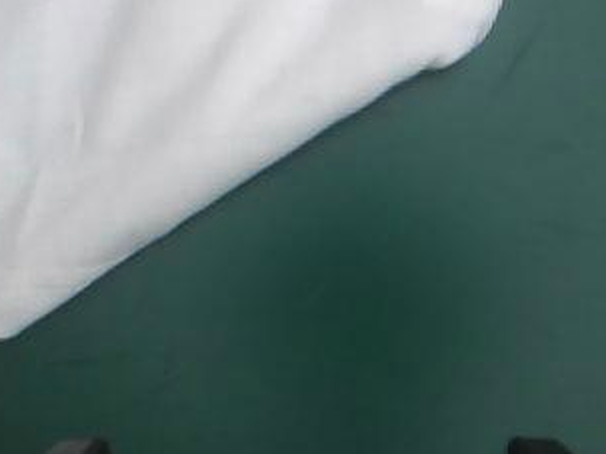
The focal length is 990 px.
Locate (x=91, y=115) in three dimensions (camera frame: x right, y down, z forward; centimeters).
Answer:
(-5.6, -3.0, 26.2)

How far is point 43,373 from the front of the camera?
0.27 meters

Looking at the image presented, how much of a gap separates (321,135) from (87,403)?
97 millimetres

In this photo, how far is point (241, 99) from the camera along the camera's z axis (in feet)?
0.85

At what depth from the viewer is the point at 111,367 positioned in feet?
0.88

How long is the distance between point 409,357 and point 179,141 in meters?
0.08

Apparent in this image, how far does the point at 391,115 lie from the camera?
0.26m

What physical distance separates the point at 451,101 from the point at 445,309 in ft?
0.18

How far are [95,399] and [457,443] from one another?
0.10m

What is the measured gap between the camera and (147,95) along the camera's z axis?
0.26m

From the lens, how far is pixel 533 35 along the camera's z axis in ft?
0.85

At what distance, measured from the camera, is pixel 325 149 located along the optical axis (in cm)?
26.2

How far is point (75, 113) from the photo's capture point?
10.34 inches

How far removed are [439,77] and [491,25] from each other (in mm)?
18

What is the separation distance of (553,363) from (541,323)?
11 millimetres

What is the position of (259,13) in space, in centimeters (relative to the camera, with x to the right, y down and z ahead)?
(-1.1, -5.5, 25.8)

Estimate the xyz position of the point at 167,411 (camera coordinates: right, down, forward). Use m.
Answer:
(-0.037, 0.050, 0.268)

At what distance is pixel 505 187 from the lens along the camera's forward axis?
0.854 ft
